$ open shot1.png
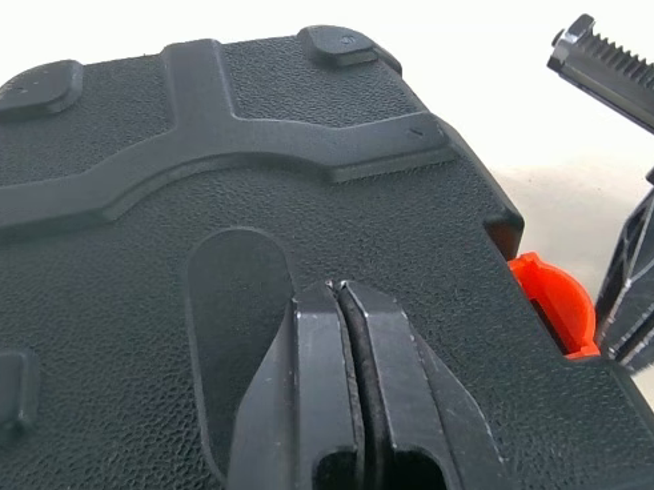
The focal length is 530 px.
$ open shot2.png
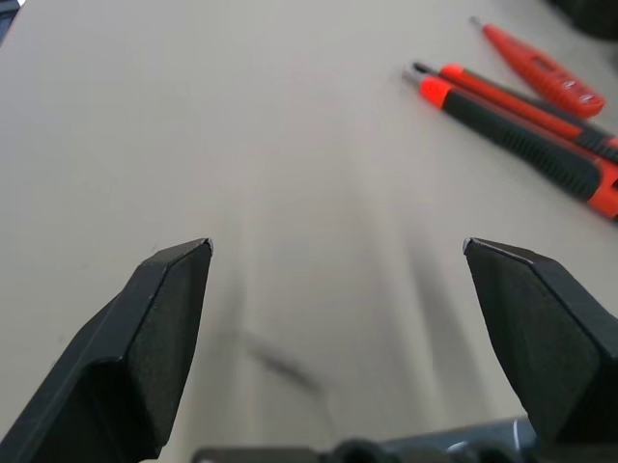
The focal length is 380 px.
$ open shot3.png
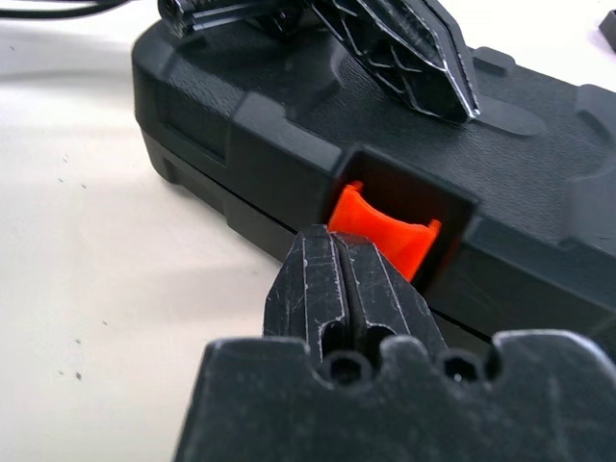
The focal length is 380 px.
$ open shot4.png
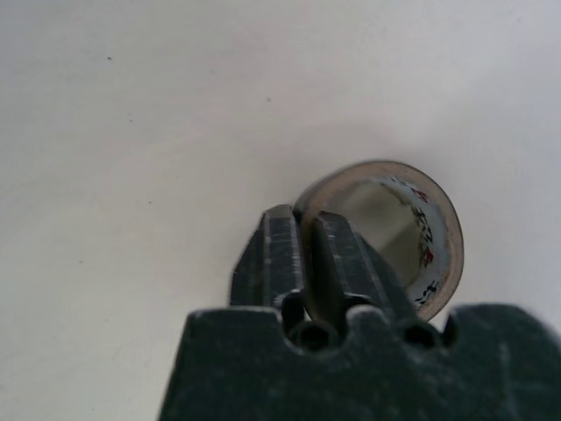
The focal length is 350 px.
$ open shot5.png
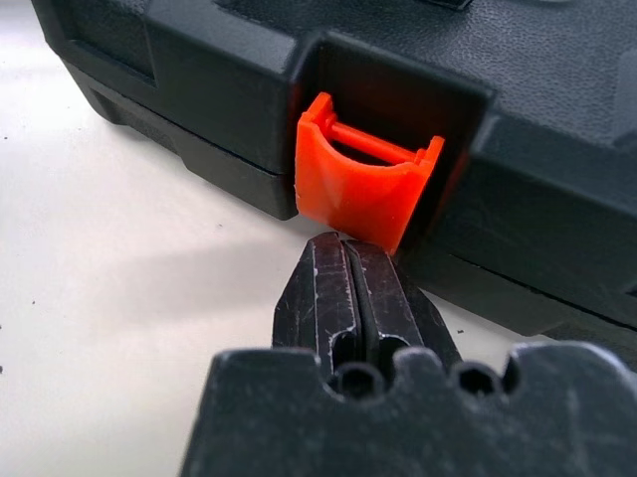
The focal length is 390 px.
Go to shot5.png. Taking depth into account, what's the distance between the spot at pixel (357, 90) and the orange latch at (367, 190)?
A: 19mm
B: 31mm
A
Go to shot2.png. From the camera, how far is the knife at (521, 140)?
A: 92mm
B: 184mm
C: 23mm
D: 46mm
B
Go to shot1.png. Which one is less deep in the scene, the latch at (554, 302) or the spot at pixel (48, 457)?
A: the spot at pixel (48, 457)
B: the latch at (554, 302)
A
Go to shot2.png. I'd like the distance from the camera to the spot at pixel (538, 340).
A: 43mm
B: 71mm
B
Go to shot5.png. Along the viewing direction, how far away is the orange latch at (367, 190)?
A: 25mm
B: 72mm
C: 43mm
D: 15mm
B
